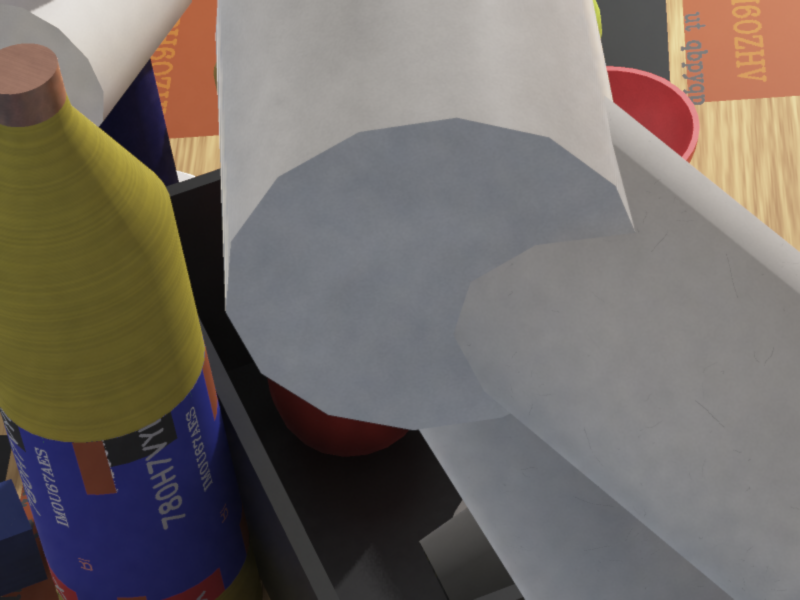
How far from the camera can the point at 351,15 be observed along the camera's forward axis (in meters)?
0.685

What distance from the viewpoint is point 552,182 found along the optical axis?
66.7cm

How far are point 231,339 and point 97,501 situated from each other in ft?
0.710

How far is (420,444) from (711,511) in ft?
2.036

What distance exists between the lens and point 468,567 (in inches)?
44.50

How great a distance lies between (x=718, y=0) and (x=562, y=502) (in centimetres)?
78.9

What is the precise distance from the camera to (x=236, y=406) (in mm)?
1163

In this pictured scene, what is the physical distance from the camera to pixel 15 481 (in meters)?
1.315

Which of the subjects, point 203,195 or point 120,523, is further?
point 203,195

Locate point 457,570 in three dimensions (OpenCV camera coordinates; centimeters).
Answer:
(2.3, 11.0, 113.1)

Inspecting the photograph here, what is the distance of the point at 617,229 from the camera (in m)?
0.679

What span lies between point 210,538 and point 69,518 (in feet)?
0.207

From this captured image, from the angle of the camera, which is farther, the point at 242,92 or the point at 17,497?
the point at 17,497

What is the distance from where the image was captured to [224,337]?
1.333 m

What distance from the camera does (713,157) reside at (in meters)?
1.423

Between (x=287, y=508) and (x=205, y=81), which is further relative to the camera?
(x=205, y=81)

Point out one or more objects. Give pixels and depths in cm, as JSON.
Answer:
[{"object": "bottle", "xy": [107, 362], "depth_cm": 108.1}]

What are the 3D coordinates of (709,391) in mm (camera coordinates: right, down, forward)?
(75, 22, 672)
